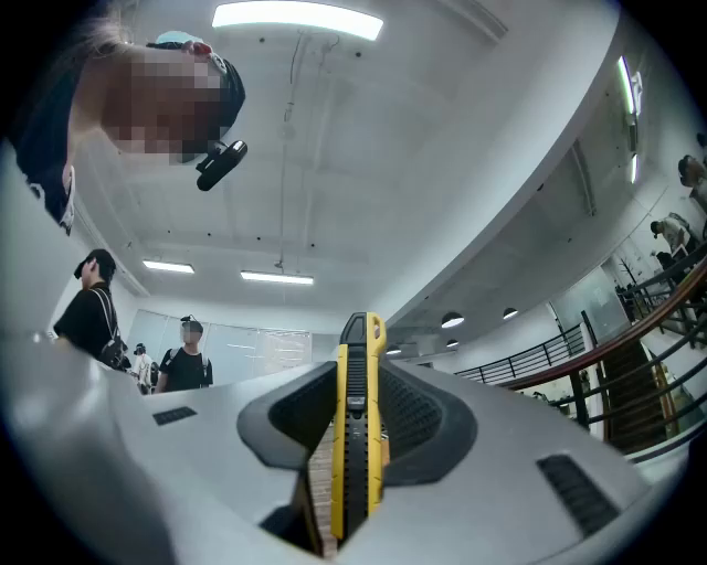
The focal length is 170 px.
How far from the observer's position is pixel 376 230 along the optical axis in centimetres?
336.9

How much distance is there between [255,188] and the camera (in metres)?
2.44

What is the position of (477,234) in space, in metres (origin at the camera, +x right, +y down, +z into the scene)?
(1.100, -0.422, 1.283)

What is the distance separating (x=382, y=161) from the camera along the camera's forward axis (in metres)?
2.30

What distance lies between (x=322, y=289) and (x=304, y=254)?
112.1 centimetres

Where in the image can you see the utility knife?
(356, 443)

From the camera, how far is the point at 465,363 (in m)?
7.75

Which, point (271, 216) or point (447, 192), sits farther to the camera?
point (271, 216)

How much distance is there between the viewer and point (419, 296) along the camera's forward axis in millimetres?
2142

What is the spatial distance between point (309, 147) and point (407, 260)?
225.8cm

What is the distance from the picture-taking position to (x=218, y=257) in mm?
3270

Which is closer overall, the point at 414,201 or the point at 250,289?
the point at 414,201

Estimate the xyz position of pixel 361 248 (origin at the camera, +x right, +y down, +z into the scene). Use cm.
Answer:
(13.8, -73.8, 374.7)

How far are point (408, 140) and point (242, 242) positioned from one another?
3708 mm

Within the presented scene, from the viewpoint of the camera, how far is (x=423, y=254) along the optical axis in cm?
205.6

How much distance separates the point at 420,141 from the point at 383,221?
5.142ft

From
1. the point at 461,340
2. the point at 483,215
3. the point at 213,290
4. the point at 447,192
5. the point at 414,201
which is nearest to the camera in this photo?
the point at 483,215

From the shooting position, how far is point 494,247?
3.83 metres
